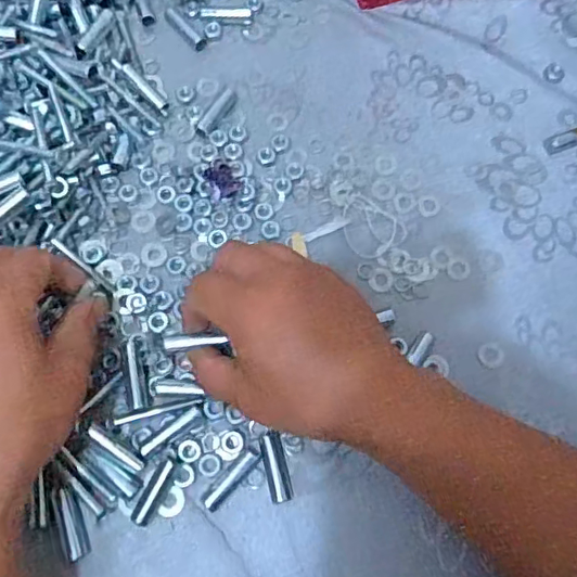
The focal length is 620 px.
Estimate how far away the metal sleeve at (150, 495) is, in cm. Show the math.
Opposite edges: (172, 456), (135, 525)
Actual span ≈ 4.4 cm
Span in the image = √((172 - 135)² + (525 - 456)²) = 78 px
Distance = focal length · actual span / span in the image = 620 · 4.4 / 78 = 35.0 cm
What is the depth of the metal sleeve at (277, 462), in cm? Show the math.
Opposite edges: (268, 430), (282, 503)
Actual span ≈ 4.3 cm
Span in the image = √((282 - 268)² + (503 - 430)²) = 74 px
Distance = focal length · actual span / span in the image = 620 · 4.3 / 74 = 36.0 cm
